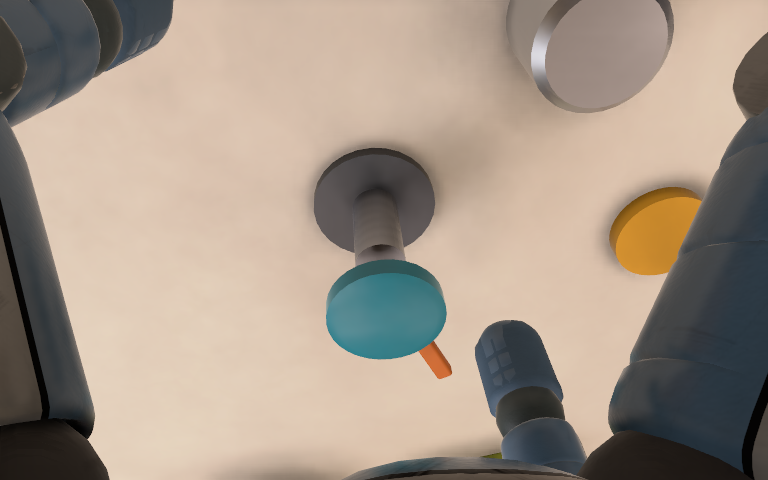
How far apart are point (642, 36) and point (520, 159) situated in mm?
112

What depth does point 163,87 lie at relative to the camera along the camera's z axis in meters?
0.324

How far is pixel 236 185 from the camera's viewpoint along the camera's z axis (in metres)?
0.365

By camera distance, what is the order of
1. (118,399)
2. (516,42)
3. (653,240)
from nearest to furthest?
(516,42)
(653,240)
(118,399)

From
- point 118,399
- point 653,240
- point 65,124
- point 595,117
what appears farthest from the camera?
point 118,399

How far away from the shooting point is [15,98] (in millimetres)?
78

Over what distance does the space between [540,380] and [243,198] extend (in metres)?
0.251

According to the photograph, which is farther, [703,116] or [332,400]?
[332,400]

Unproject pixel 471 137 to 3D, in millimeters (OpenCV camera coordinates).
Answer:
(52, -61, 356)

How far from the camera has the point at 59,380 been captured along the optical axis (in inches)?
2.12

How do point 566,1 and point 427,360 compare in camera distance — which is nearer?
point 566,1

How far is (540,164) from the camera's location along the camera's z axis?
371mm

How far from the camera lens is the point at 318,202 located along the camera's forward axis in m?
0.367

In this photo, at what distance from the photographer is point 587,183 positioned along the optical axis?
15.07 inches

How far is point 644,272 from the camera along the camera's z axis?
1.371 ft

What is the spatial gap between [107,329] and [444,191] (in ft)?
0.857

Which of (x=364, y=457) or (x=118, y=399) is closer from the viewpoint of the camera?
(x=118, y=399)

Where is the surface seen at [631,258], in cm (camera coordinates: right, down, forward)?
(17.0, 1.3, 40.9)

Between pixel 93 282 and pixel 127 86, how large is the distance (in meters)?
0.149

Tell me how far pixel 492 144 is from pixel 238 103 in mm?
150

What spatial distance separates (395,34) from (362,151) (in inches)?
2.78

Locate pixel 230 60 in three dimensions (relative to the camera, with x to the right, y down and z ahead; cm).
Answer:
(-8.2, -9.6, 31.8)

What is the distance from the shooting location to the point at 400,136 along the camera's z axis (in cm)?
35.2
